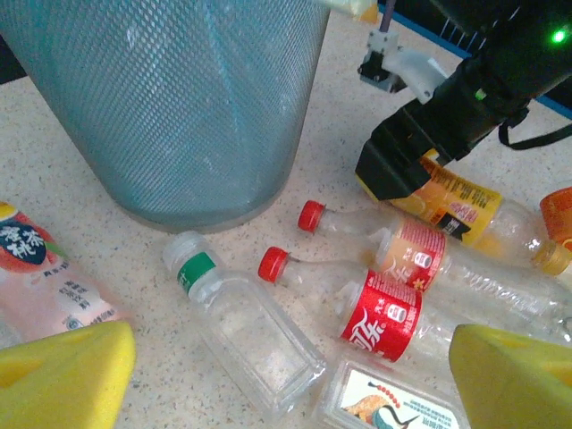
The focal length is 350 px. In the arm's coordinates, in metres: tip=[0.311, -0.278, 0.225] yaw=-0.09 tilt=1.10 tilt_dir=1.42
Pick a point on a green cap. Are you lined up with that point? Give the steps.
Green cap: at (196, 269)
Where the gripper would land if lowered straight down: (261, 412)
Offset right in the picture ≈ -0.058 m
Offset up in the picture ≈ 0.100 m
Picture right, in the arm's axes = (cos(yaw), sin(yaw)) = (cos(-0.09), sin(-0.09)) = (0.996, -0.090)
Picture up, in the arm's axes = (-sin(yaw), cos(yaw)) = (0.090, 0.996)
Move = offset right * picture right + offset up * picture up = -0.058 * (0.996, -0.090) + 0.100 * (0.090, 0.996) = (-0.049, 0.105) m
Target = tip + move = (0.311, -0.278) + (-0.049, 0.105) = (0.262, -0.173) m
Length of the move = sqrt((-0.049)^2 + 0.105^2) = 0.116 m
Lined up (within 0.02 m)? 0.116 >= 0.02, so no
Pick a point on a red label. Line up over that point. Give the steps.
Red label: at (379, 317)
Where the gripper would land if lowered straight down: (261, 412)
Offset right in the picture ≈ 0.084 m
Offset up in the picture ≈ 0.063 m
Picture right, in the arm's axes = (cos(yaw), sin(yaw)) = (cos(-0.09), sin(-0.09)) = (0.996, -0.090)
Picture up, in the arm's axes = (-sin(yaw), cos(yaw)) = (0.090, 0.996)
Move = offset right * picture right + offset up * picture up = 0.084 * (0.996, -0.090) + 0.063 * (0.090, 0.996) = (0.089, 0.055) m
Target = tip + move = (0.311, -0.278) + (0.089, 0.055) = (0.400, -0.223) m
Length of the move = sqrt(0.089^2 + 0.055^2) = 0.105 m
Lined up before the move (within 0.02 m)? 0.105 >= 0.02, so no
